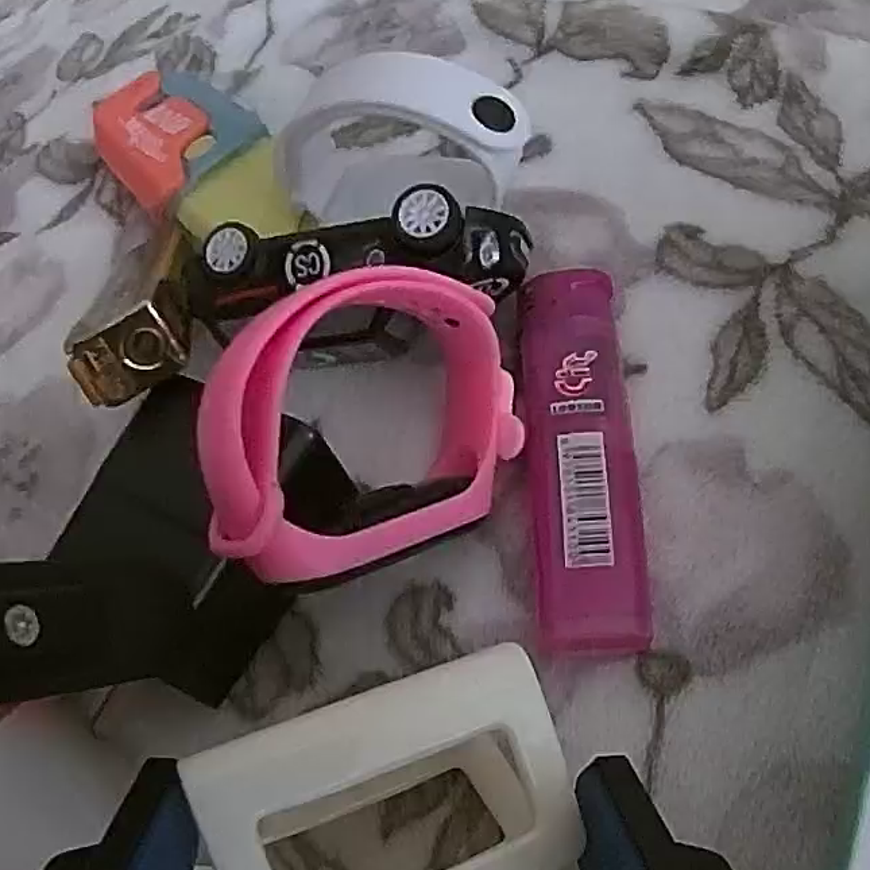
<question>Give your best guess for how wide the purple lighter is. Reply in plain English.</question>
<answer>The purple lighter has a width of 1.9 centimetres.</answer>
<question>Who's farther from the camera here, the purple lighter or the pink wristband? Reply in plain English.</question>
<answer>Given the purple lighter and the pink wristband, the farther one from the lens is the purple lighter.</answer>
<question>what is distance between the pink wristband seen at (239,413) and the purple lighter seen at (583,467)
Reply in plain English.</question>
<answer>Measured in 3D, the distance from the pink wristband seen at (239,413) to the purple lighter seen at (583,467) is 6.0 centimetres.</answer>
